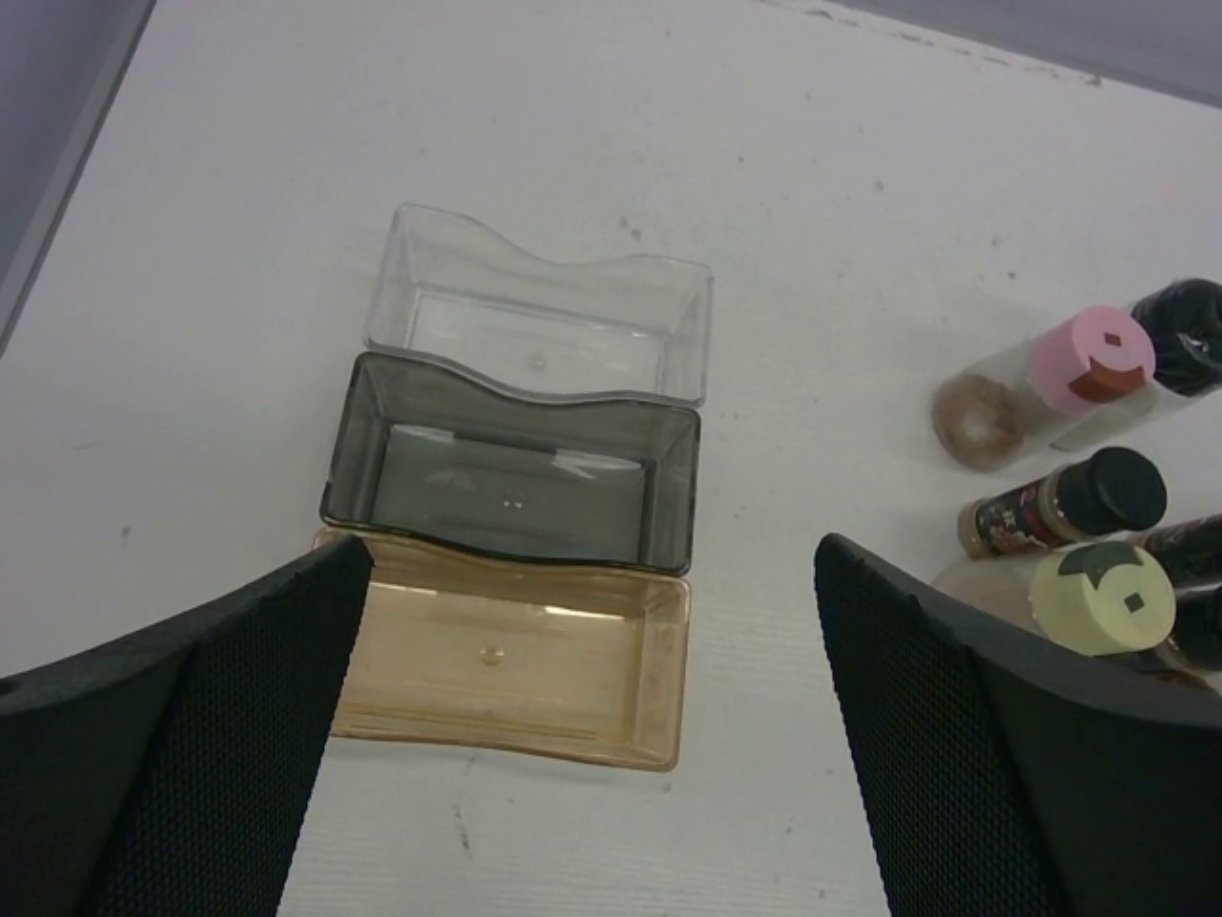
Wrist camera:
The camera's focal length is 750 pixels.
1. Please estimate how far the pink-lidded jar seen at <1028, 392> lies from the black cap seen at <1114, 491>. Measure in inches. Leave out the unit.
2.8
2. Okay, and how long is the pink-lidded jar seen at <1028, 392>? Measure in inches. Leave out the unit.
4.7
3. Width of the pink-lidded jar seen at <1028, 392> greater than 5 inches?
No
